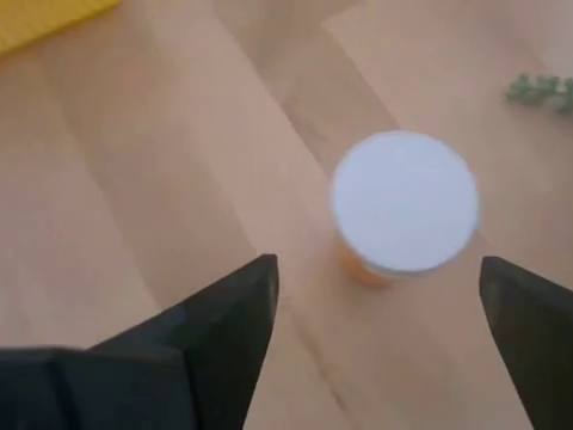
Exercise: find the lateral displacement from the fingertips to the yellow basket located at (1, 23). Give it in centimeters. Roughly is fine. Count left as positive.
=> 16
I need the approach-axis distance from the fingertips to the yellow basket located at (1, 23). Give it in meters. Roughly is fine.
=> 0.09
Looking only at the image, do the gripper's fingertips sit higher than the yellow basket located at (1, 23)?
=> no
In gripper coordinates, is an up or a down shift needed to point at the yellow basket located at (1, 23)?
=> up
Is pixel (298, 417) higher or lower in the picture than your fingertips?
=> lower
